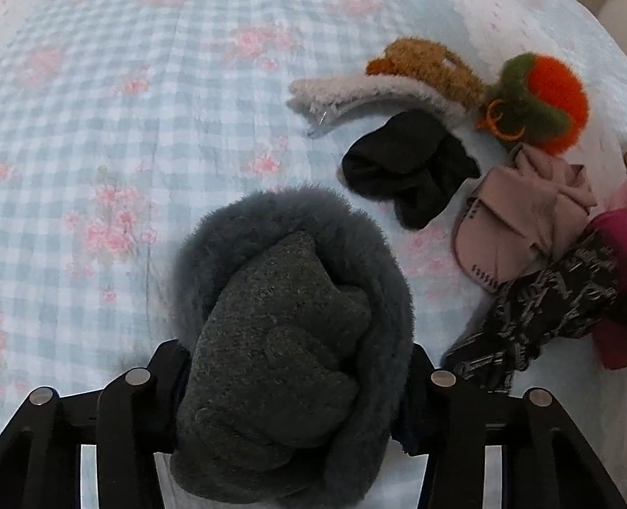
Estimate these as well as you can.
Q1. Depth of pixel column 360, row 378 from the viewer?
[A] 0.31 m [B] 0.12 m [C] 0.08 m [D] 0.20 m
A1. C

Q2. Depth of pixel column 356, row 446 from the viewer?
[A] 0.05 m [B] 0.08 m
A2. B

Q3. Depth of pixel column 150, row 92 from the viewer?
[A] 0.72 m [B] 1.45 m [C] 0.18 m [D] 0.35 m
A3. C

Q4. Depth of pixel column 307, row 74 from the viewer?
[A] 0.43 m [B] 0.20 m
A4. B

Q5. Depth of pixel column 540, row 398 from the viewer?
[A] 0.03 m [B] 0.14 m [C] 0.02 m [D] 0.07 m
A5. D

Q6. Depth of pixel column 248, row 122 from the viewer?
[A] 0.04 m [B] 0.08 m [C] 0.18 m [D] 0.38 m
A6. C

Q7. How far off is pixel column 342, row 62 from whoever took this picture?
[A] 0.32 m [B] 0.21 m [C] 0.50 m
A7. B

